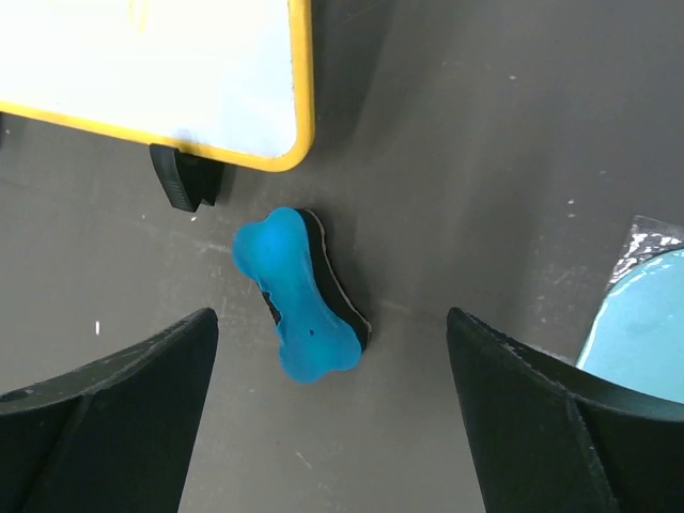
How much farther into the scene does point (156,298) lie than point (531,19)? Measure in metres. Tell me briefly.
My estimate is 0.063 m.

Would you say point (224,312) sits under 0.5 m away from the camera?
yes

how far away is point (99,113) from the camera in this shot
Measure in metres. Tell me briefly.
Point (99,113) sits about 0.184 m away.

Can you tell how far the blue bone-shaped eraser at (297,310) is from the camera? Measure in metres. Tell me briefly.
Roughly 0.177 m.

Say the depth of point (471,379). Measure in metres. Tell me briefly.
Estimated at 0.125 m.

Please report the distance between the lens and point (542,66). Measure in metres. Tell me briefly.
That's 0.161 m.

